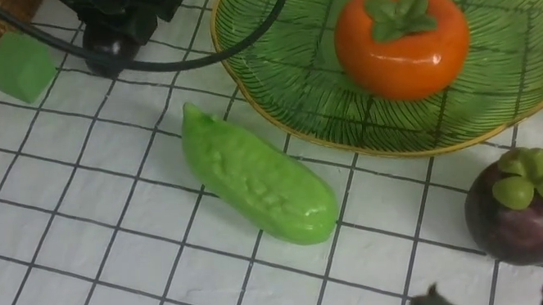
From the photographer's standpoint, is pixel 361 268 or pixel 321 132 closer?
pixel 361 268

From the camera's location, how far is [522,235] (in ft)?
1.40

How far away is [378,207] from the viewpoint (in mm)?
490

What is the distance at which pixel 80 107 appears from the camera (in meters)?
0.56

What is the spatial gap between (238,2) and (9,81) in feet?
0.60

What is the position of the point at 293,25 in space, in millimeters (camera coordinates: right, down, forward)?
(17, -98, 579)

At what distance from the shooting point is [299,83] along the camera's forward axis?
1.800 feet

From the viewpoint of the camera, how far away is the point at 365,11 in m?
0.51

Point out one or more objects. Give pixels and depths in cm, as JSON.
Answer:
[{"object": "mangosteen", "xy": [524, 222], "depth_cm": 42.5}]

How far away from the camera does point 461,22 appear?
19.84 inches

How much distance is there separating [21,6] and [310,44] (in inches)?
9.25

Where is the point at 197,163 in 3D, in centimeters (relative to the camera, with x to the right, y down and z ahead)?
(-4.8, 0.7, 48.2)

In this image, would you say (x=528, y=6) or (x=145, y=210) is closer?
(x=145, y=210)

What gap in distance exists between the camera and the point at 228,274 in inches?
18.60

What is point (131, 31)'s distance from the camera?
0.50 meters

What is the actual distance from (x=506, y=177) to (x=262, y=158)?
141mm

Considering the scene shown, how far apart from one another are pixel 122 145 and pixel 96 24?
88 mm

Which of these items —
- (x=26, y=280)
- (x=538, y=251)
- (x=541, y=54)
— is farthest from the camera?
(x=541, y=54)
